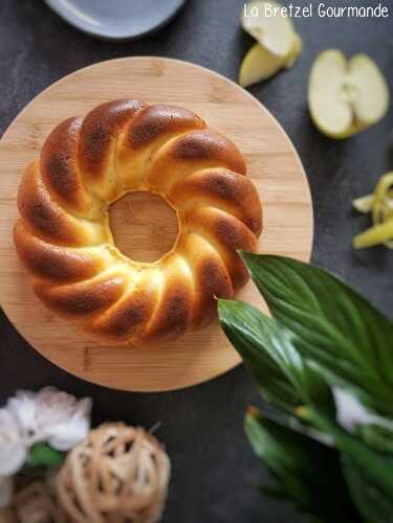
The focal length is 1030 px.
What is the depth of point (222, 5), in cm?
99.9
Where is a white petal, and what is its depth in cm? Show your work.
Location: (69, 433)
Edge pixels: (51, 445), (89, 422)
Span in the image = sqrt((89 - 51)^2 + (445 - 422)^2) = 44 px
Actual span ≈ 3.9 cm
Depth = focal length * actual span / span in the image = 1030 * 3.9 / 44 = 91.3 cm
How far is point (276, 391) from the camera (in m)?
0.76
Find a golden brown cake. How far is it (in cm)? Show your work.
Location: (88, 240)
Edge pixels: (46, 304), (224, 137)
Span in the image = sqrt((224 - 46)^2 + (304 - 137)^2) = 244 px
Actual span ≈ 21.0 cm
Depth = focal length * actual span / span in the image = 1030 * 21.0 / 244 = 88.6 cm
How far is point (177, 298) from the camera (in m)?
0.88
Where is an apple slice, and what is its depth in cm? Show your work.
Location: (265, 63)
Edge pixels: (239, 75), (301, 46)
Span in the image = sqrt((301 - 239)^2 + (75 - 46)^2) = 68 px
Actual span ≈ 6.5 cm
Depth = focal length * actual span / span in the image = 1030 * 6.5 / 68 = 98.5 cm
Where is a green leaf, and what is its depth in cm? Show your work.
Location: (273, 358)
Edge pixels: (220, 299), (330, 412)
Span in the image = sqrt((330 - 220)^2 + (412 - 299)^2) = 158 px
Actual span ≈ 11.8 cm
Depth = focal length * actual span / span in the image = 1030 * 11.8 / 158 = 76.9 cm
